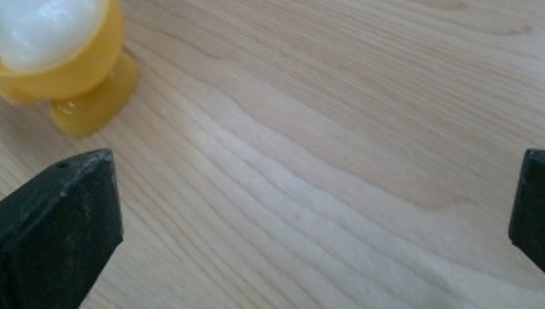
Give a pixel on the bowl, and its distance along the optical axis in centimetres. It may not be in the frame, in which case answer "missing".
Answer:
(83, 59), 16.0 cm
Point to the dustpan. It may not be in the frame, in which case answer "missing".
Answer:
missing
